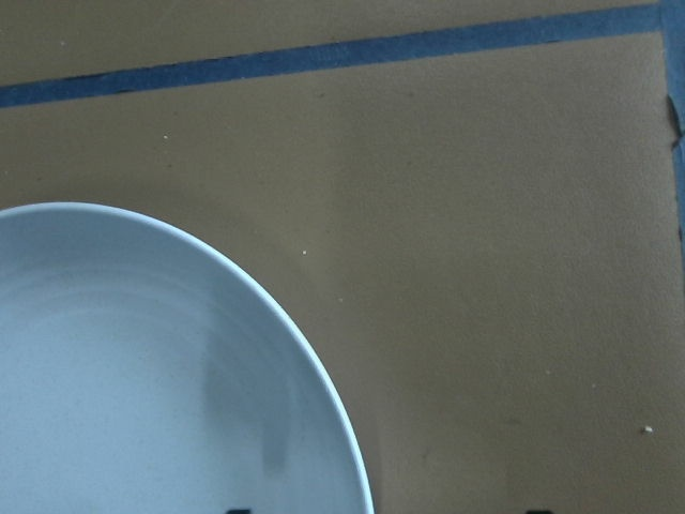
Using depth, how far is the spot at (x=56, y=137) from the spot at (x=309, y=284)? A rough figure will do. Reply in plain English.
The vector from the spot at (x=56, y=137) to the spot at (x=309, y=284) has a length of 0.13 m.
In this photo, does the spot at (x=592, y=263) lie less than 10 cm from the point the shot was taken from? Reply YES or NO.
NO.
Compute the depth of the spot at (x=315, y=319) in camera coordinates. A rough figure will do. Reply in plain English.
The spot at (x=315, y=319) has a depth from the camera of 0.18 m.
